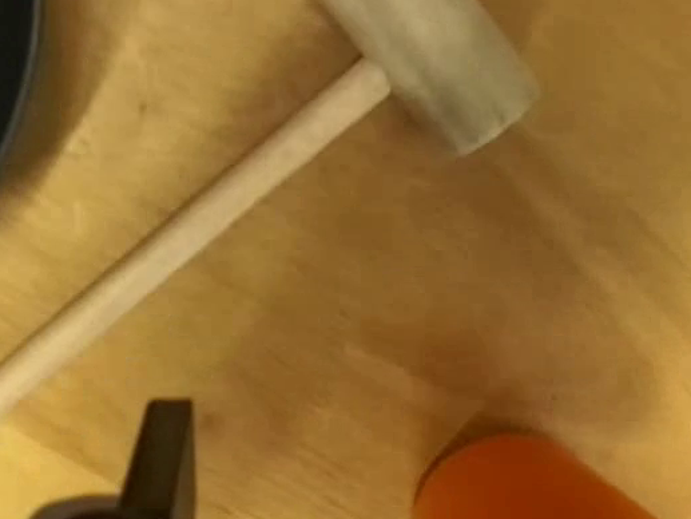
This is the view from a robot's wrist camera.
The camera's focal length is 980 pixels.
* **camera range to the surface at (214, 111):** 11 in
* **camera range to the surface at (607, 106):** 12 in
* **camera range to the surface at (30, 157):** 11 in
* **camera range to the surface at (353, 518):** 12 in
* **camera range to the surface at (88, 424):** 11 in
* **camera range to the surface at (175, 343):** 11 in
